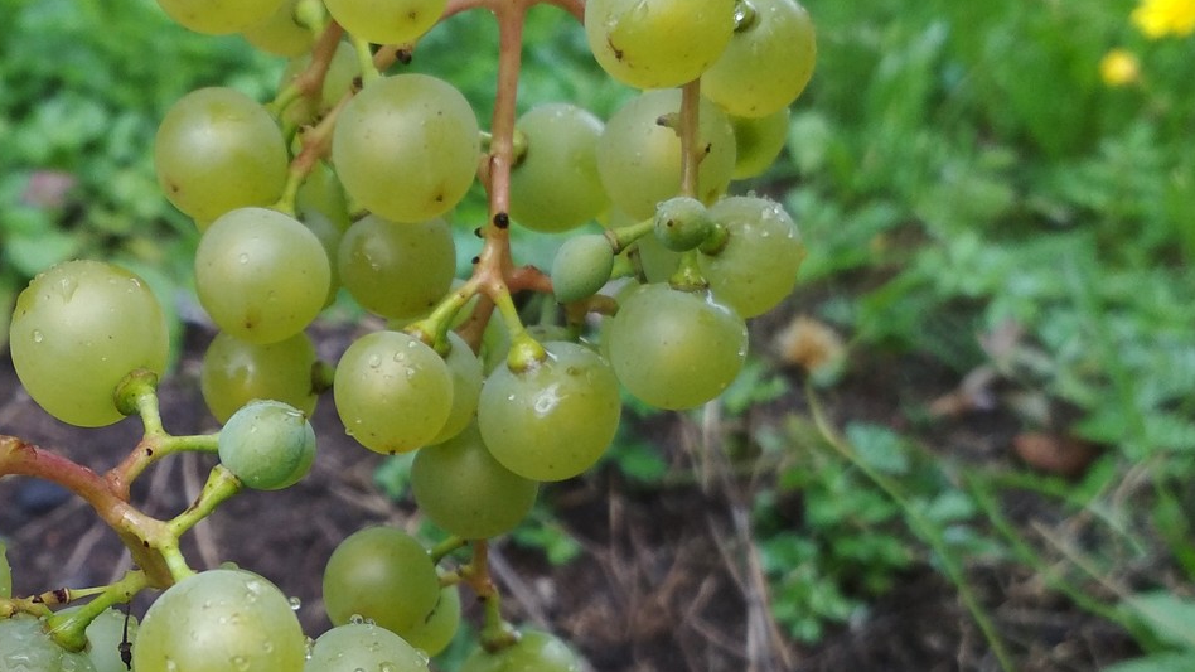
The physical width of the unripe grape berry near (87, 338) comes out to 1.5 centimeters.
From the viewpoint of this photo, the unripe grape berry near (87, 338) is 19.9 centimeters away.
